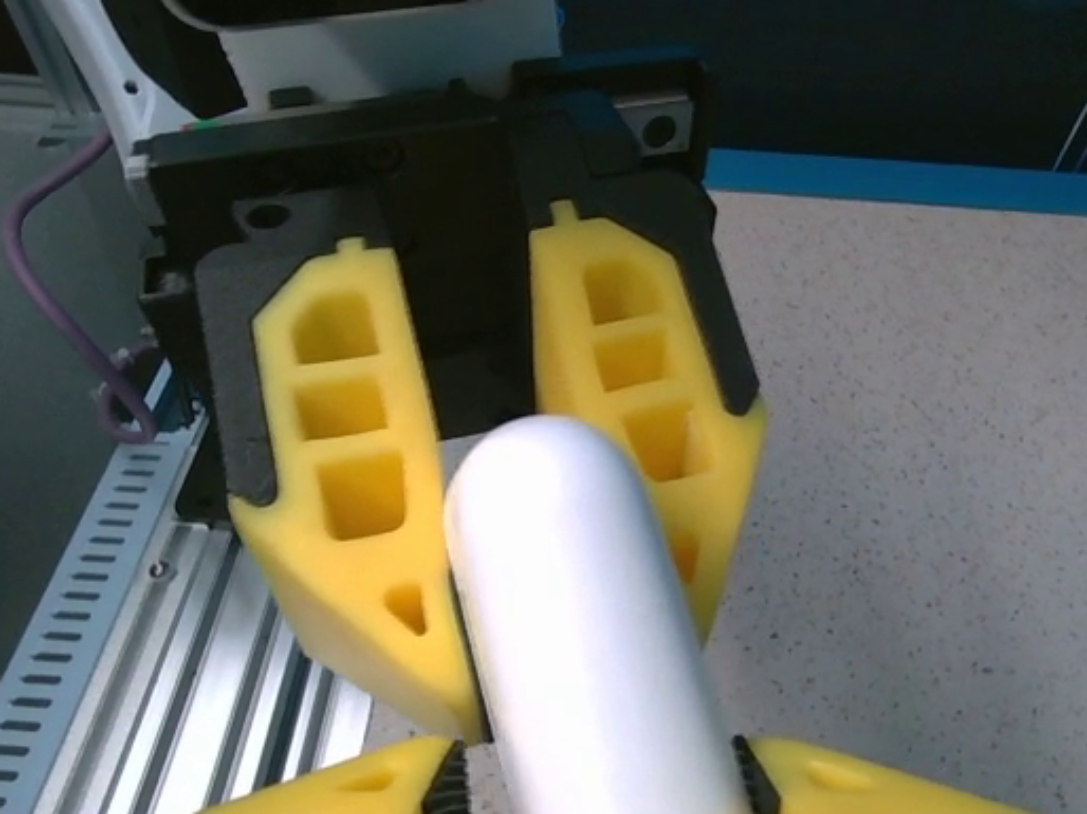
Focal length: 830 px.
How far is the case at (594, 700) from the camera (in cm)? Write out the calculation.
True span: about 2.2 cm
Endpoints: (496, 730), (701, 669)
Span in the image = sqrt((701 - 496)^2 + (730 - 669)^2) = 214 px
Depth = focal length * true span / span in the image = 830 * 2.2 / 214 = 8.5 cm
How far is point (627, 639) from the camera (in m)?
0.08
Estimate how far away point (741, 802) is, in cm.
7.9
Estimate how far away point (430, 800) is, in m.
0.08
